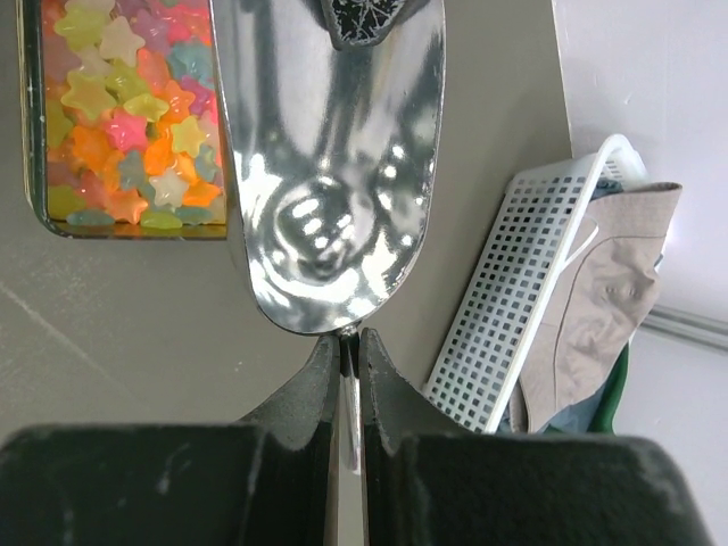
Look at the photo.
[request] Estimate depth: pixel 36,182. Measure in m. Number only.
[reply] 0.18
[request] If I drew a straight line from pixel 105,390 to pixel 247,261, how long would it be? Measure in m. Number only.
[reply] 0.20
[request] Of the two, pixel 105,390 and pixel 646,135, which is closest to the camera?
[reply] pixel 105,390
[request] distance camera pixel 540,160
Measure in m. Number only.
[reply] 0.51
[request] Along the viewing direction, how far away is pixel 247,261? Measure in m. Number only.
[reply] 0.12
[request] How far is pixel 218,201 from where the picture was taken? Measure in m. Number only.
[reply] 0.26
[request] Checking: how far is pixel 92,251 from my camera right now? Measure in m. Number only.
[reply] 0.24
